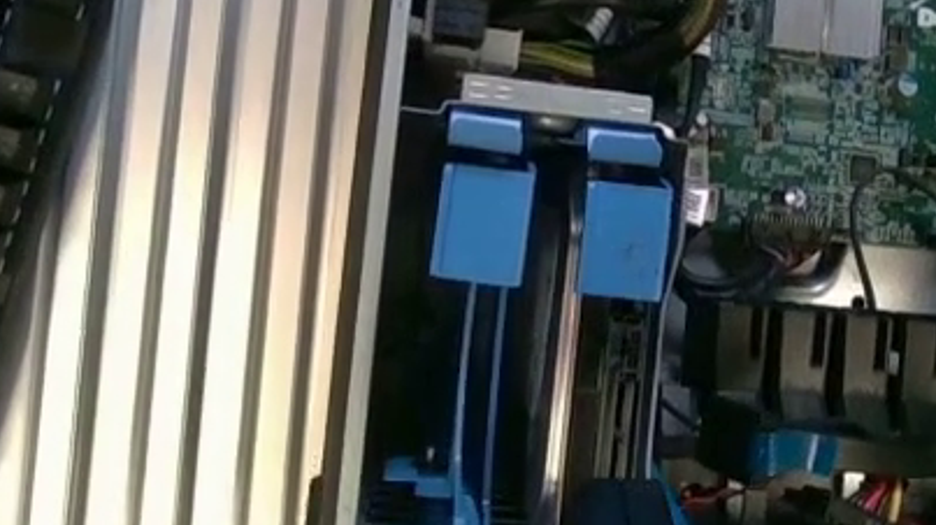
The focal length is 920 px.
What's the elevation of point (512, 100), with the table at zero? Its height is 163 mm.
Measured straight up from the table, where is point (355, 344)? Its height is 178 mm.
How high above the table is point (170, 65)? Its height is 0 mm.
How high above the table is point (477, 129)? Its height is 168 mm.
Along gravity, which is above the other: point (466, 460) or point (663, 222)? It's point (663, 222).
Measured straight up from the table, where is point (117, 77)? Its height is 0 mm.
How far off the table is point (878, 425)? Its height is 108 mm.
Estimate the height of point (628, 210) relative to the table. Its height is 165 mm.
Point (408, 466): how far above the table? Its height is 127 mm.
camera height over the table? The camera is at 370 mm.
